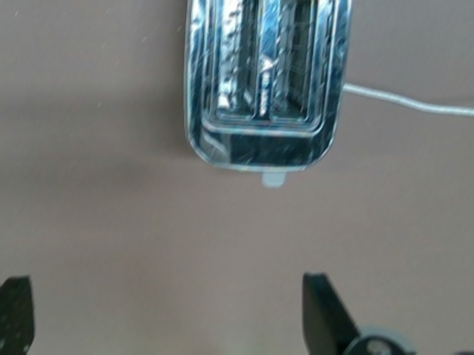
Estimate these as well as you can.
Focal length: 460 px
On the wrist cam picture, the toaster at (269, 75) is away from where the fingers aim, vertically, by 7 centimetres up.
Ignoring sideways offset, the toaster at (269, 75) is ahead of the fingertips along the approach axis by 29 centimetres.
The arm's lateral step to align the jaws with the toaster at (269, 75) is 8 centimetres to the right.
